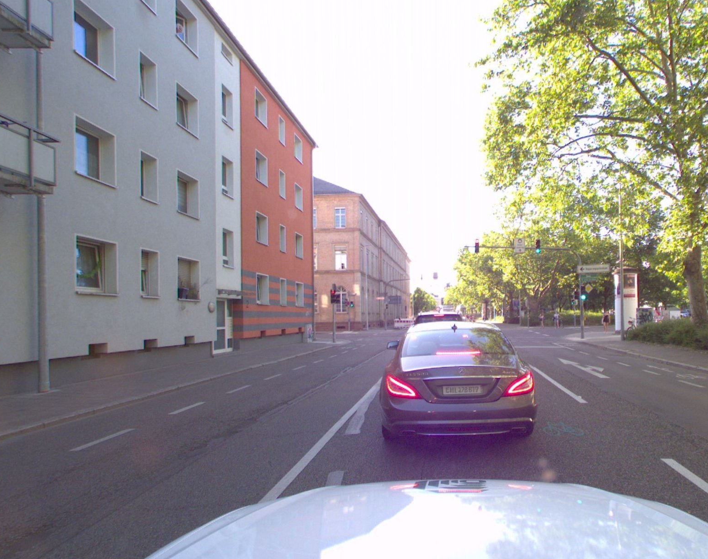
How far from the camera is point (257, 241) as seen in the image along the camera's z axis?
21216 millimetres

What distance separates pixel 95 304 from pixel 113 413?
4438mm

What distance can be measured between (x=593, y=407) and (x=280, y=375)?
8298 millimetres

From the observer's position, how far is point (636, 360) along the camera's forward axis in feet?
41.6

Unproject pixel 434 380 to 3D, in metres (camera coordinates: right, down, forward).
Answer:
(0.84, 1.01, 4.40)

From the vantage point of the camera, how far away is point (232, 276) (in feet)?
62.5

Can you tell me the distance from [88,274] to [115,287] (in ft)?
2.03

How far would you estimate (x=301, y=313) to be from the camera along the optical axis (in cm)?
2639

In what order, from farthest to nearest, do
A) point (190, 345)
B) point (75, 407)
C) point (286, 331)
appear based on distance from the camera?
point (286, 331), point (190, 345), point (75, 407)

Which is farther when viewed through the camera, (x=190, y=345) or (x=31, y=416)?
(x=190, y=345)

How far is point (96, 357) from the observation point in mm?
12474

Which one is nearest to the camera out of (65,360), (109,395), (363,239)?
(109,395)

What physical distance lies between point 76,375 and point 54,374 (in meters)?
0.55

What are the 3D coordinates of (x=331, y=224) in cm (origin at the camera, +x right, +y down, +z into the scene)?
(-176, -538, 4659)

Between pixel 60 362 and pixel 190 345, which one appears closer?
pixel 60 362

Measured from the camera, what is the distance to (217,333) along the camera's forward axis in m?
17.7

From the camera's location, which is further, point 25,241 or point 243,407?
point 25,241

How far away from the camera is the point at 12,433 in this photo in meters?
7.31

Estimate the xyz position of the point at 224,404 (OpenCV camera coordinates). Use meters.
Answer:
(-2.29, 2.31, 8.77)

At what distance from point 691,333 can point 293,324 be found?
1892 cm

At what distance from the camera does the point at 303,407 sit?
7909mm

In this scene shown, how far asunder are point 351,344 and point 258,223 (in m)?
7.91

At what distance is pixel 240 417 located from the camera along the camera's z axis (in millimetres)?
7513
